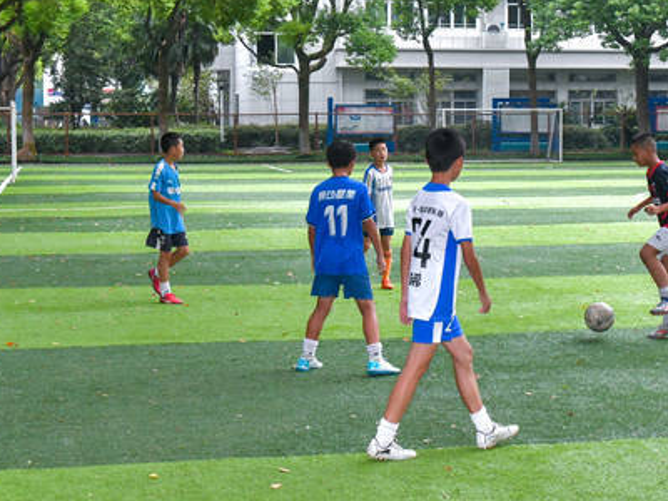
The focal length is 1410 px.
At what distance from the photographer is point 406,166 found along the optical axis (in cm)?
4712

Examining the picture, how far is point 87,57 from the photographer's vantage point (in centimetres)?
6808

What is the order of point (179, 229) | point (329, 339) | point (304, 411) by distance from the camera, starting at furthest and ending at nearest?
point (179, 229) > point (329, 339) > point (304, 411)

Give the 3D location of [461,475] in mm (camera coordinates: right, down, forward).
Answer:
(659, 1157, 7269)

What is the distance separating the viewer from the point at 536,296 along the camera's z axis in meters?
14.3

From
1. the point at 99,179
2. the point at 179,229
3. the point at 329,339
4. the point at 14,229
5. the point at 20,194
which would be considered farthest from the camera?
the point at 99,179

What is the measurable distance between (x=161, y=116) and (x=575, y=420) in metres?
48.4

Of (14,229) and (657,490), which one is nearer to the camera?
(657,490)

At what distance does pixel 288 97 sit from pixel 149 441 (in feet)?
197

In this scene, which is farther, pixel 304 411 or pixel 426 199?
pixel 304 411

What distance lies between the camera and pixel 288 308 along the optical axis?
13807 millimetres

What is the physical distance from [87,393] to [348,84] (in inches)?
2286

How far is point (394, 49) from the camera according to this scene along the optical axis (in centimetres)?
5582

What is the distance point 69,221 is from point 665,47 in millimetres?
32859

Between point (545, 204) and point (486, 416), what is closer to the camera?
point (486, 416)

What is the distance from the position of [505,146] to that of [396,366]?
4805cm

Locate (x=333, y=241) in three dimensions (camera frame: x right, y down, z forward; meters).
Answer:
(0.00, -0.06, 9.74)

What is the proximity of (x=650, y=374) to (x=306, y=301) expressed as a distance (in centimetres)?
506

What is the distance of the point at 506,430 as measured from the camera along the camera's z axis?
25.7ft

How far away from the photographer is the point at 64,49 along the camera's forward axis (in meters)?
65.6

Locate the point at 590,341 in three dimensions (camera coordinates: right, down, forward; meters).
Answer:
(2.09, 0.74, 11.40)

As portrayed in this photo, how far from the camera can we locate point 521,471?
730cm

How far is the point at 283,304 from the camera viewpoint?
14.1m
